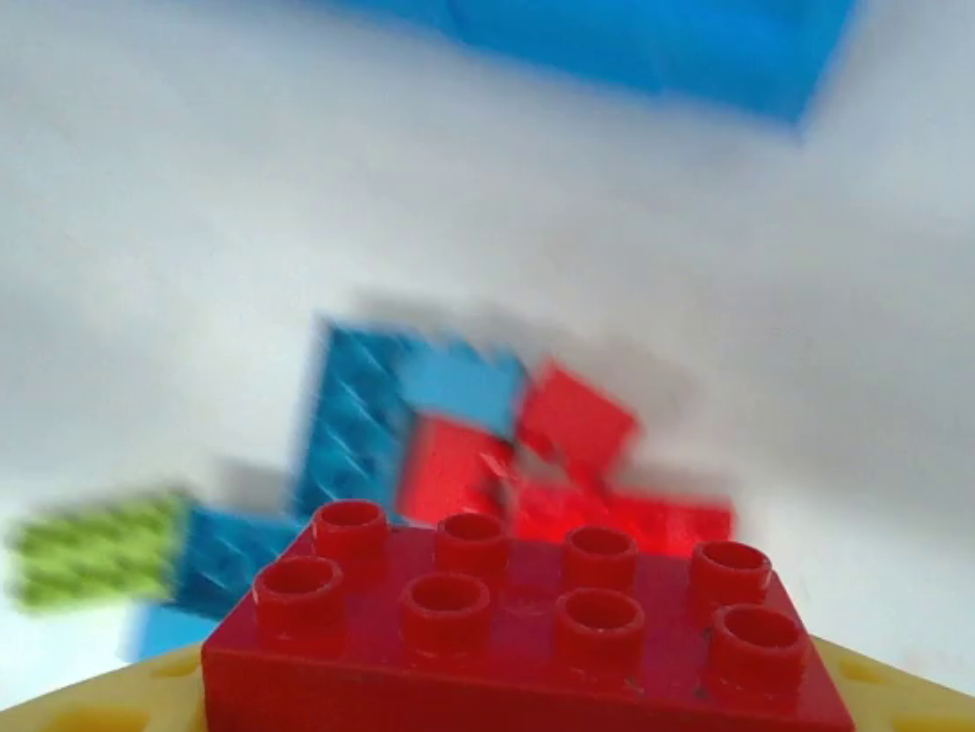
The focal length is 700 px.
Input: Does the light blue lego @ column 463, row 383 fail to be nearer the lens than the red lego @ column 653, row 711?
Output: yes
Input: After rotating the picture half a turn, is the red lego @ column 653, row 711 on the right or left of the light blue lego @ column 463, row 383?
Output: left
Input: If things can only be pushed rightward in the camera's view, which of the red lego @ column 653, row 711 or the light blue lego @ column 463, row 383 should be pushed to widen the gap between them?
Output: the red lego
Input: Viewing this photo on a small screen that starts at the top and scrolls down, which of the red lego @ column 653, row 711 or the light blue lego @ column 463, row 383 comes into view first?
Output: the light blue lego
